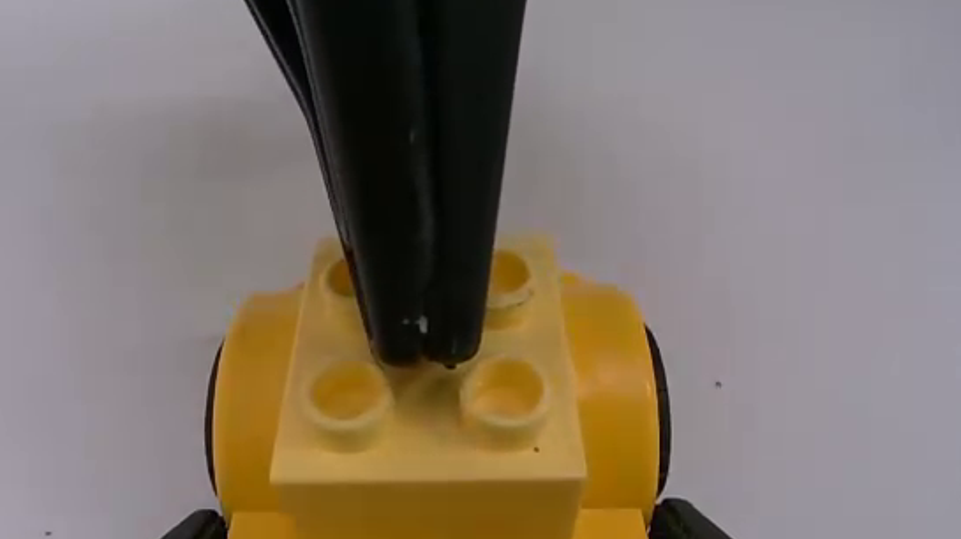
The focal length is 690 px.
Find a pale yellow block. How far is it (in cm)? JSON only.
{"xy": [429, 485], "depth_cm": 7.2}
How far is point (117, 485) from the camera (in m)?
0.111
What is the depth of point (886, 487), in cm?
10.7
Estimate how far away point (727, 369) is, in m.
0.122
